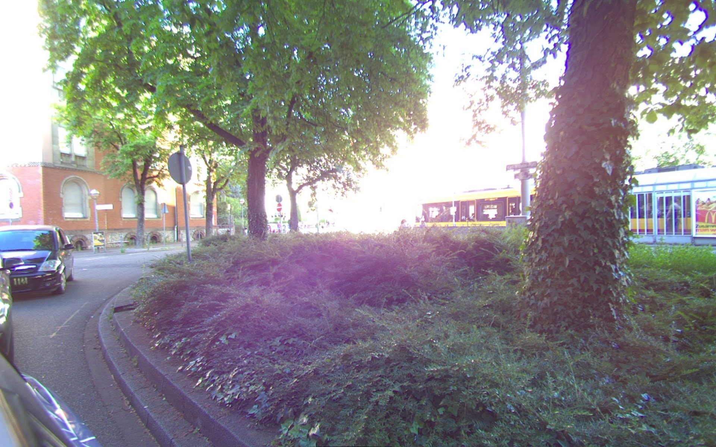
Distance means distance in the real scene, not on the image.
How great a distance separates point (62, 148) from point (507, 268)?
25.1 m

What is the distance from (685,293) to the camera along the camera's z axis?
375 cm

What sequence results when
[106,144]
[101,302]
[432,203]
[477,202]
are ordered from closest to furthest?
[101,302] → [106,144] → [477,202] → [432,203]

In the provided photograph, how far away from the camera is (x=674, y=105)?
3240 mm

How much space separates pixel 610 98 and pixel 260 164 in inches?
472

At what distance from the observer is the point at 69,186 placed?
947 inches

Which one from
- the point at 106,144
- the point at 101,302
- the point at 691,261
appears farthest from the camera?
the point at 106,144

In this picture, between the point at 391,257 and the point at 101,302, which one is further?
the point at 101,302

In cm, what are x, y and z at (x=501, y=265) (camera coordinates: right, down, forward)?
(243, 69, 609)

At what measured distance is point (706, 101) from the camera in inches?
120

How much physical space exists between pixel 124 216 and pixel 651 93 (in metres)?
32.1

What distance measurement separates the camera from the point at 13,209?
65.0 ft

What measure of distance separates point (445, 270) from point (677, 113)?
9.47 ft

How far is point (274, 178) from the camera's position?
24463 millimetres

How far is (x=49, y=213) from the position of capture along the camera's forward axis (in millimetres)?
22387

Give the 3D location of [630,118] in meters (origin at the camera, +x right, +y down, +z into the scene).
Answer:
(2.22, -0.81, 2.98)

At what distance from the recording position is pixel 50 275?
8184 mm

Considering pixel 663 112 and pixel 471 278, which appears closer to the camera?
pixel 663 112

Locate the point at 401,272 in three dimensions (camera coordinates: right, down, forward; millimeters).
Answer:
(651, 652, 4956)

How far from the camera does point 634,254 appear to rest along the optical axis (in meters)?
3.04

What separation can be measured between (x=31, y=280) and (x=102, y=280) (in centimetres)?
337

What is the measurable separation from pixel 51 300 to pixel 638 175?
10.4 metres

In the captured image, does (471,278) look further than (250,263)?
Yes
